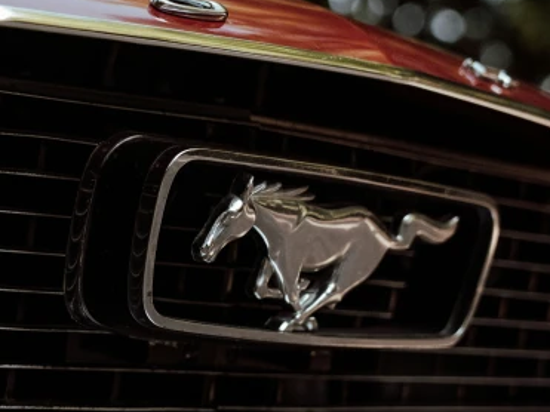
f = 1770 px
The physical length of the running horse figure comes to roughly twenty centimetres.
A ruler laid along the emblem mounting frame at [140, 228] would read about thirty-two centimetres.
